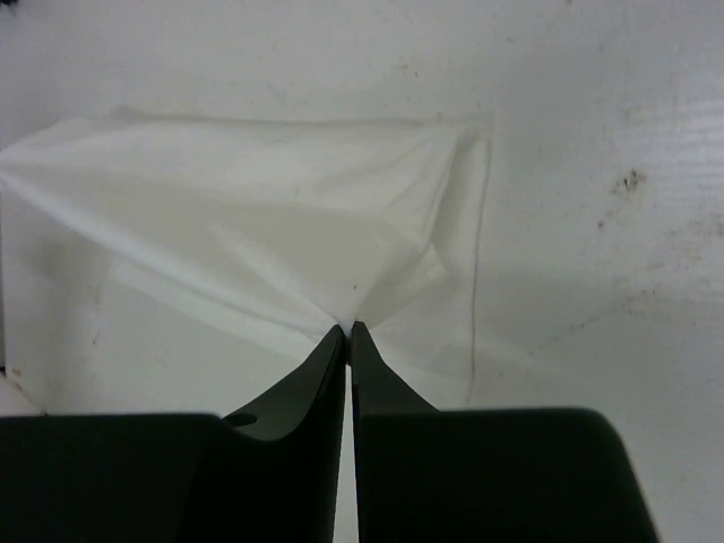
3D dist the spot at pixel (306, 171) to the spot at pixel (62, 270) (inches):
14.5
depth at the spot at pixel (681, 459) (inches):
6.3
the spot at pixel (306, 171) depth estimate (inches):
9.9
closer to viewer the spot at pixel (62, 270) vs the spot at pixel (8, 210):
spot at pixel (62, 270)
the spot at pixel (74, 17) distance from lens (inches):
16.7
distance between the spot at pixel (393, 28) and the spot at pixel (306, 172) (inches):
3.4
